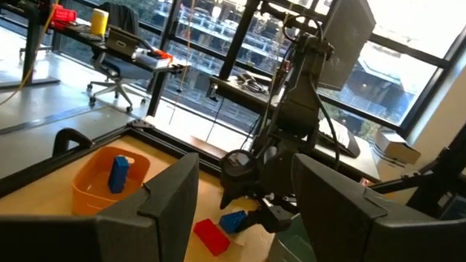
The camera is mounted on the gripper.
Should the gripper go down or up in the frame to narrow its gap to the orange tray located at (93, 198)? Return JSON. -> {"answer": "down"}
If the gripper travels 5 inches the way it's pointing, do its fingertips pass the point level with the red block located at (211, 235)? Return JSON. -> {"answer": false}
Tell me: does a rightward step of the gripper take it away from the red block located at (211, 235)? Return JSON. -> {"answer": true}
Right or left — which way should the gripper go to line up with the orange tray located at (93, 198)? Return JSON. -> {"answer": "left"}
